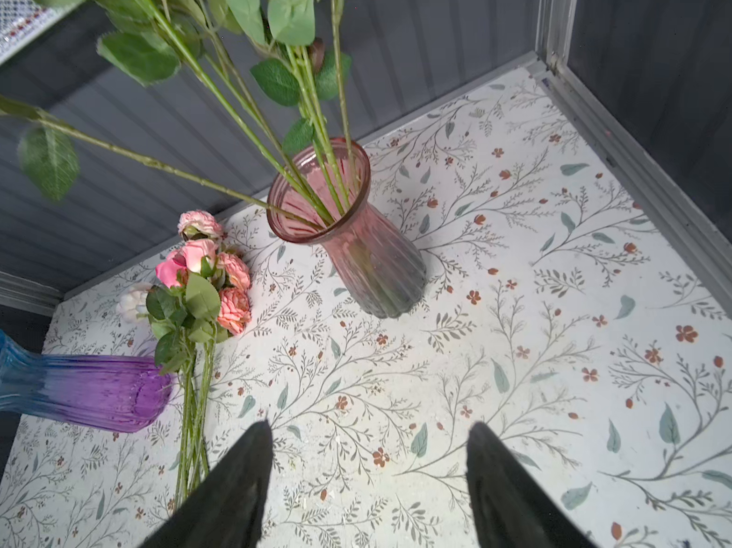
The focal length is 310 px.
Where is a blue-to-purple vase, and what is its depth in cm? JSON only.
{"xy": [100, 391], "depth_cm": 42.8}
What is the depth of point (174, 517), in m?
0.061
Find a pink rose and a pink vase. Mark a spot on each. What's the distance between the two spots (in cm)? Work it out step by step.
Pink rose: pixel (233, 317), depth ≈ 48.6 cm
Pink vase: pixel (377, 261), depth ≈ 32.2 cm
Gap in the image plane ≈ 23.1 cm
Depth gap = 48.6 − 32.2 = 16.4 cm
Straight-line distance = √(gap in the image plane² + depth gap²) = √(23.1² + 16.4²) = 28.3 cm
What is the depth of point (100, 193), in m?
0.594
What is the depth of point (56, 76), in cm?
43.2
